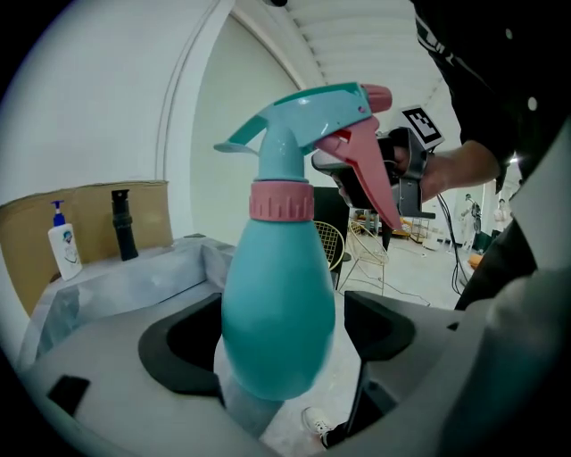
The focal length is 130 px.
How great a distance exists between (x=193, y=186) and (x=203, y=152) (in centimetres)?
21.2

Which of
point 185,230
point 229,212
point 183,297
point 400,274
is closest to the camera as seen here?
point 183,297

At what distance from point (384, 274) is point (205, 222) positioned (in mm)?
2157

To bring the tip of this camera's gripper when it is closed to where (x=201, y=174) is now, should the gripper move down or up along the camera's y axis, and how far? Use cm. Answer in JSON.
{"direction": "up", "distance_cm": 35.4}

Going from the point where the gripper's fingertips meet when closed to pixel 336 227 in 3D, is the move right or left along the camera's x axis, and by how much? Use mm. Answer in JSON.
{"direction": "right", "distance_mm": 465}

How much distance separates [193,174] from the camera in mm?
623

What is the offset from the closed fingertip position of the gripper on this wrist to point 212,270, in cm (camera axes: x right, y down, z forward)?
(-23.0, 8.0, 25.6)

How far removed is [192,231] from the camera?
0.472 meters

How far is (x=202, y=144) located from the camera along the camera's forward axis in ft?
2.060

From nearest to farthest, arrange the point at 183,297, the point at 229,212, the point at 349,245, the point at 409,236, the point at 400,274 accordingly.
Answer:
the point at 183,297, the point at 229,212, the point at 400,274, the point at 349,245, the point at 409,236

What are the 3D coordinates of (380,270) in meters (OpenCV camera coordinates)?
(1.379, 0.631, 1.683)

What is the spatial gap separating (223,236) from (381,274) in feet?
6.486

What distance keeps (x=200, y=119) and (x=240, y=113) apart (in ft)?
1.156

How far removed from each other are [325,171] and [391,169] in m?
0.090

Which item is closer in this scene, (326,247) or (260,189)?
(260,189)

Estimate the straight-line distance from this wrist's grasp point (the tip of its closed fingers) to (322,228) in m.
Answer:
1.193

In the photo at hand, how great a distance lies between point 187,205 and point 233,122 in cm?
72.4

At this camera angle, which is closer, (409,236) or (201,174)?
(201,174)

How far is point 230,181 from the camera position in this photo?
2.811ft

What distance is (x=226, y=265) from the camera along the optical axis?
325 millimetres

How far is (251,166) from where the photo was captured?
100.0cm

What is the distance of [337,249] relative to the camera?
3.628 ft

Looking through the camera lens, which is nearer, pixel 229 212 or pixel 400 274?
pixel 229 212

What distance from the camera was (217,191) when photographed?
779mm

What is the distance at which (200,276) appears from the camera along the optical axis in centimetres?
37.2

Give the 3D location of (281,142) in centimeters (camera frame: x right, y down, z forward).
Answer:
(-0.3, -4.8, 6.9)

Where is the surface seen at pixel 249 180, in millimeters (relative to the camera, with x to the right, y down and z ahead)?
(-292, -366, 1010)
